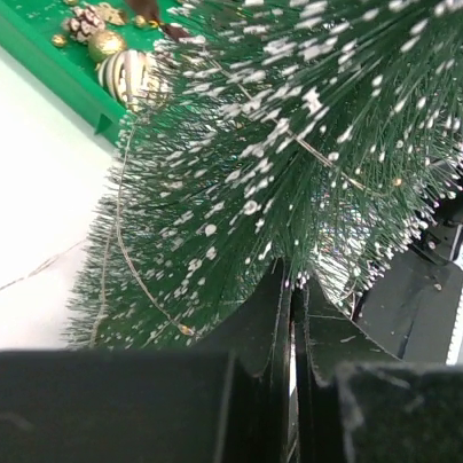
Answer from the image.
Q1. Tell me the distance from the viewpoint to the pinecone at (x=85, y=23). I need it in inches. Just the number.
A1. 17.5

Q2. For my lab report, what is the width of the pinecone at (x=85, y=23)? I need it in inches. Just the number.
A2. 1.4

